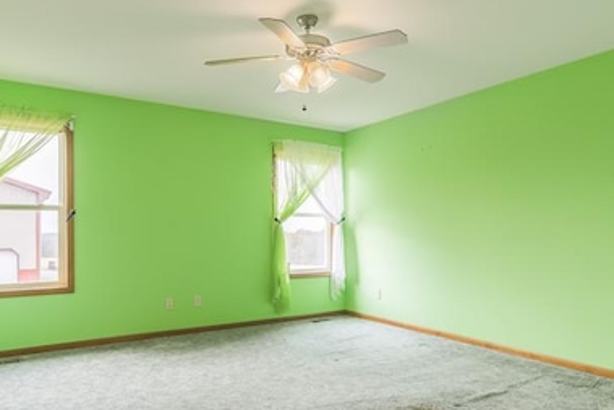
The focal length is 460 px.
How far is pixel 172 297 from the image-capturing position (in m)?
4.67

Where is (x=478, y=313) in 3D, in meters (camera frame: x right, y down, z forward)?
(1.62, 1.03, 4.40)

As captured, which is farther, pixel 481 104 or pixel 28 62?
pixel 481 104

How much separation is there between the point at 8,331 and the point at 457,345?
3994 mm

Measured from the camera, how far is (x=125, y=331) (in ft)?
14.4

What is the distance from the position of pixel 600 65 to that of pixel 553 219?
121 cm

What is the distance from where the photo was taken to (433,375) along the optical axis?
11.4 ft

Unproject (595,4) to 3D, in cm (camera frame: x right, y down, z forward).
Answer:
(169, -118, 281)

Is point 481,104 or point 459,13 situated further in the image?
point 481,104

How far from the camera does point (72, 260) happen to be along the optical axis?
4.13m

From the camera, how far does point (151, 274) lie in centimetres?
455

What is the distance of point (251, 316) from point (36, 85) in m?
3.15

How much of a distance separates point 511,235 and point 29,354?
4326mm

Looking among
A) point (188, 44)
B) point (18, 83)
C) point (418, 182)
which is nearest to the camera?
point (188, 44)

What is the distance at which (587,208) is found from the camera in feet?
11.9

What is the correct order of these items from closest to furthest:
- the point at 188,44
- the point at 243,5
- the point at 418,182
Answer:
the point at 243,5
the point at 188,44
the point at 418,182

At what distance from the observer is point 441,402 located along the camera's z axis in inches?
115

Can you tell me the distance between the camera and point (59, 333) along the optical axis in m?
4.05

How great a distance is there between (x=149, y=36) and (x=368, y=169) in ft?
10.6

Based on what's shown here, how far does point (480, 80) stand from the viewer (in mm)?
4152

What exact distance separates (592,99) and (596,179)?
604 millimetres

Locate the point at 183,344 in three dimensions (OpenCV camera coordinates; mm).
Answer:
(-1171, 1322, 4311)

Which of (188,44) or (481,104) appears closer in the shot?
(188,44)
